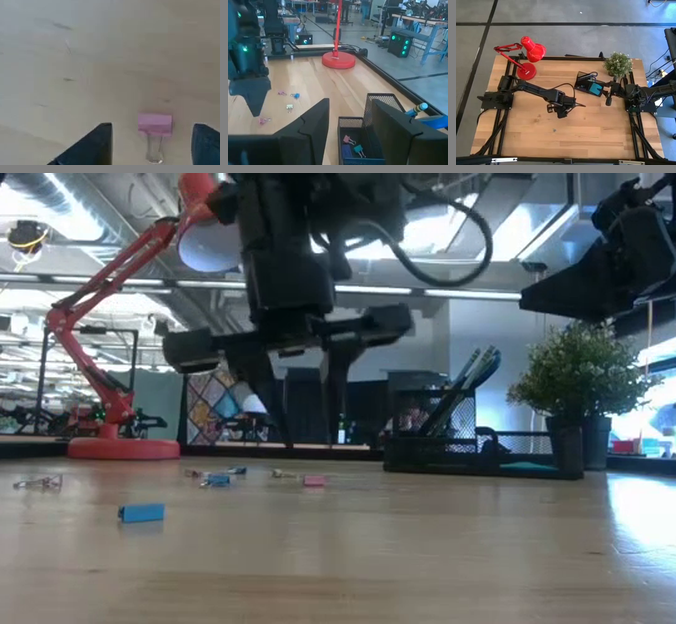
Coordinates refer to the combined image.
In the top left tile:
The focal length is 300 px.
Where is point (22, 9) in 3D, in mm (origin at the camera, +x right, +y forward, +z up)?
(-41, 145, 34)

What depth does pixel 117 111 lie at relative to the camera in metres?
0.144

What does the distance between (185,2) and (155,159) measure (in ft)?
0.242

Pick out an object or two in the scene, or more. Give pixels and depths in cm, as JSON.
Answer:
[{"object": "pink clip", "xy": [153, 125], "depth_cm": 14.0}]

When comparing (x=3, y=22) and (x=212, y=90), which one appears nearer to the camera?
(x=212, y=90)

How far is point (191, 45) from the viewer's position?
126mm

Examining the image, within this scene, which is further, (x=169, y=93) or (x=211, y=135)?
(x=169, y=93)

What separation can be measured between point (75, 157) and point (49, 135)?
0.086 metres

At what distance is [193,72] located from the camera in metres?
0.129

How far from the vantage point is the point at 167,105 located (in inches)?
5.36

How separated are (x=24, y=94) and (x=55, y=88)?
0.060 ft

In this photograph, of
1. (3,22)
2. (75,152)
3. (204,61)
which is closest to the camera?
(75,152)

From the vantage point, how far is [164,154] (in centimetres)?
14.3

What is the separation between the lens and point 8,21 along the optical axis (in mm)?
149

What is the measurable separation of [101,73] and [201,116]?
50 millimetres

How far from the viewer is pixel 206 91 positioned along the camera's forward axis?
5.09 inches

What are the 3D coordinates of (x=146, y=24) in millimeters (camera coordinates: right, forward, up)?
(16, 130, 25)

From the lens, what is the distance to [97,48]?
0.456ft
